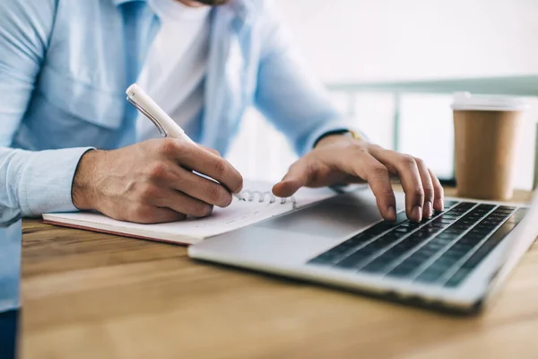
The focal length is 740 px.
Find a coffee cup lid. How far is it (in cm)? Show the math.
Location: (487, 102)
Opposite edges: (453, 100), (528, 105)
Span in the image = sqrt((528 - 453)**2 + (105 - 100)**2) = 75 px
True span ~ 8.5 cm
Depth = focal length * true span / span in the image = 740 * 8.5 / 75 = 83.9 cm
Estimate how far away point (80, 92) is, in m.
0.888
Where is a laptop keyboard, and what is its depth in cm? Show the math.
Location: (427, 244)
Opposite edges: (308, 262), (524, 215)
Span in the image = sqrt((524 - 308)**2 + (262 - 215)**2) = 221 px
True span ~ 16.6 cm
Depth = focal length * true span / span in the image = 740 * 16.6 / 221 = 55.6 cm
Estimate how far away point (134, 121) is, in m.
0.946
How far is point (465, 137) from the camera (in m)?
0.846
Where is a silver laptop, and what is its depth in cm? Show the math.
Location: (387, 249)
Opposite edges: (191, 246), (524, 251)
Span in the image = sqrt((524 - 191)**2 + (251 - 246)**2) = 333 px
True span ~ 24.8 cm
Depth = focal length * true span / span in the image = 740 * 24.8 / 333 = 55.1 cm
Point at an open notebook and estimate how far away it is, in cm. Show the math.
Location: (199, 227)
Opposite edges: (46, 222), (334, 195)
Span in the image = sqrt((334 - 46)**2 + (222 - 195)**2) = 289 px
True span ~ 25.6 cm
Depth = focal length * true span / span in the image = 740 * 25.6 / 289 = 65.6 cm
